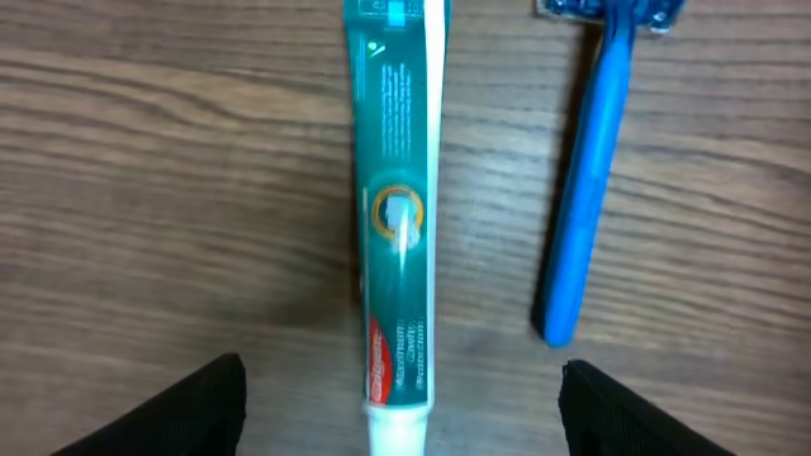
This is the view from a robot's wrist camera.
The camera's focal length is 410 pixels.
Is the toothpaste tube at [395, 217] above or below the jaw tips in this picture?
Above.
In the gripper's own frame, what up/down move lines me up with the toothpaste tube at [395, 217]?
Up: 2.4 cm.
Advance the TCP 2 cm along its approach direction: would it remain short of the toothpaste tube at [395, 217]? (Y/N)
Y.
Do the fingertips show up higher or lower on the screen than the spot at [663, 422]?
Higher.
